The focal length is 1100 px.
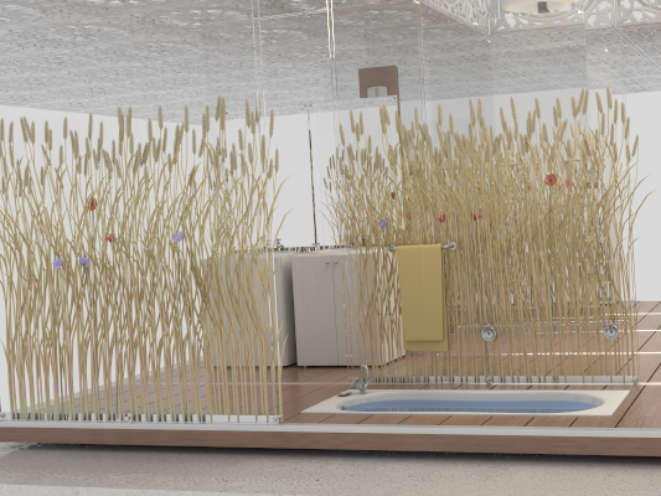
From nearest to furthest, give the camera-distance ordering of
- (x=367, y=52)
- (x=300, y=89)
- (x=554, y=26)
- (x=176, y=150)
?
(x=176, y=150), (x=554, y=26), (x=367, y=52), (x=300, y=89)

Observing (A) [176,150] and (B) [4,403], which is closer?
(A) [176,150]

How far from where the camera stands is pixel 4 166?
634cm

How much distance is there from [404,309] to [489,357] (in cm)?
59

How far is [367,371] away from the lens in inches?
255

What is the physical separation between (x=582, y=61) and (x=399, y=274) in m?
1.67

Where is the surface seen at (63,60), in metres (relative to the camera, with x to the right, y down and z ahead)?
(-1.47, -1.04, 6.15)

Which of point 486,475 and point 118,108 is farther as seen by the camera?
point 118,108

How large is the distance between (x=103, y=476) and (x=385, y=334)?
6.57 ft

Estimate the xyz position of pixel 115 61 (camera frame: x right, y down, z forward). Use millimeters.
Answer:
(-1157, -1011, 6022)

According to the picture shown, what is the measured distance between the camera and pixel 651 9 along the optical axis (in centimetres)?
1093

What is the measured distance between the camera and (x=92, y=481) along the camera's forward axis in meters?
5.52

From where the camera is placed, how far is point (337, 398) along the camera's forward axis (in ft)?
21.1

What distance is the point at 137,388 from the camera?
19.9 feet

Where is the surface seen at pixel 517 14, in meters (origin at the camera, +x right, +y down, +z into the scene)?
(1.10, -1.38, 6.40)

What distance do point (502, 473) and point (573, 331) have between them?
59.6 inches

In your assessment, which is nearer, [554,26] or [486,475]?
[486,475]

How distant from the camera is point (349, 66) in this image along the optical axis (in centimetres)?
683

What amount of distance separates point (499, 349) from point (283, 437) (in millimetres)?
1525

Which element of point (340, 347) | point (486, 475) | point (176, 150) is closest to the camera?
point (486, 475)

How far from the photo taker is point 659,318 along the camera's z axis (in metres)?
9.48

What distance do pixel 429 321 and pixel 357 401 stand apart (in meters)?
0.65

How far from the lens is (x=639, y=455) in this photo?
5.05 m
